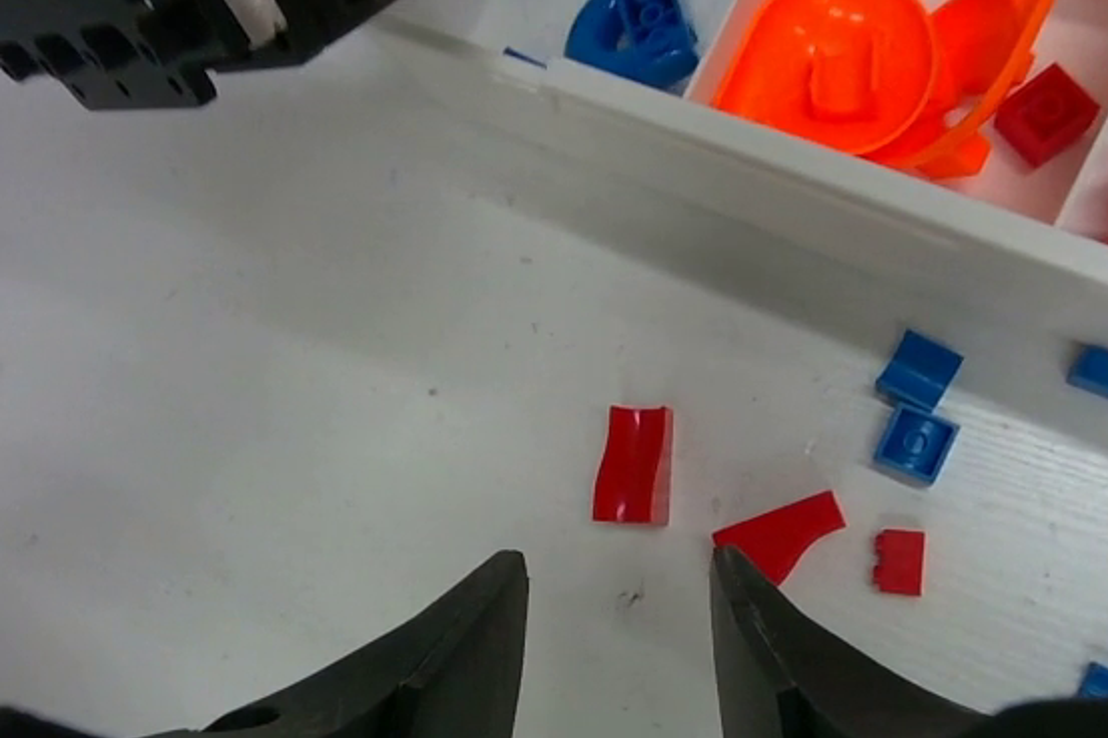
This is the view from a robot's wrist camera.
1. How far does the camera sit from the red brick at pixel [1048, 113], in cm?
19cm
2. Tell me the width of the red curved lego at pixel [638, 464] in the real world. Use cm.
2cm
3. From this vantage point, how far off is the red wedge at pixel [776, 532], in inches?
8in
